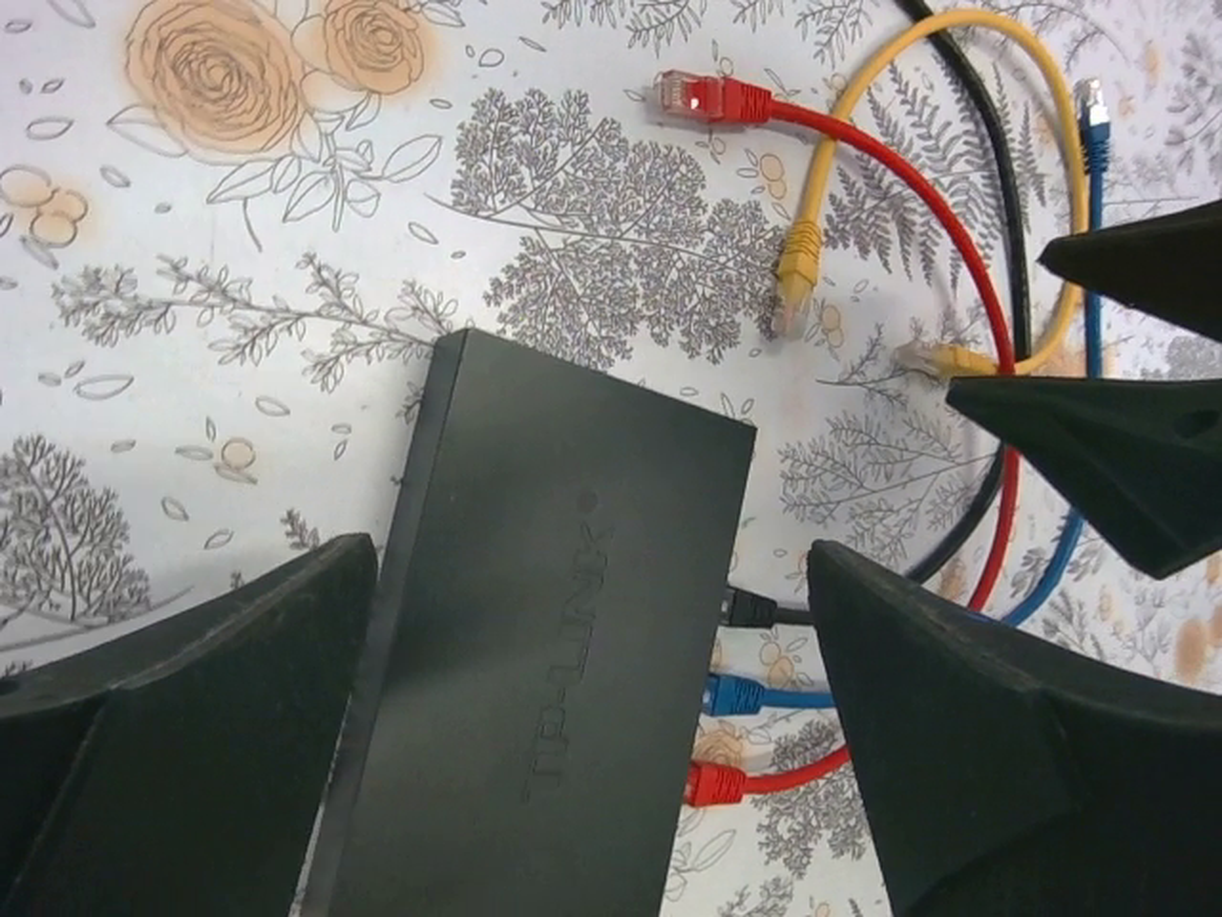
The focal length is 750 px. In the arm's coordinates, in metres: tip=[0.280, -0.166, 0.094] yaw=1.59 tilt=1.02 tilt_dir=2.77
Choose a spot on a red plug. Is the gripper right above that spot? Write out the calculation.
Red plug: pixel (694, 96)
Spot straight below the gripper: (488, 540)
Gap right in the picture ≈ 0.071 m
Gap up in the picture ≈ 0.139 m
Picture right, in the arm's axes = (cos(yaw), sin(yaw)) = (cos(1.59), sin(1.59)) = (-0.019, 1.000)
Picture up, in the arm's axes = (-sin(yaw), cos(yaw)) = (-1.000, -0.019)
Move = gap right × picture right + gap up × picture up = 0.071 × (-0.019, 1.000) + 0.139 × (-1.000, -0.019) = (-0.140, 0.068) m
Target = tip + move = (0.280, -0.166) + (-0.140, 0.068) = (0.140, -0.098) m
Length of the move = √((-0.140)² + 0.068²) = 0.156 m
Lined up (within 0.02 m)? 0.156 ≥ 0.02, so no
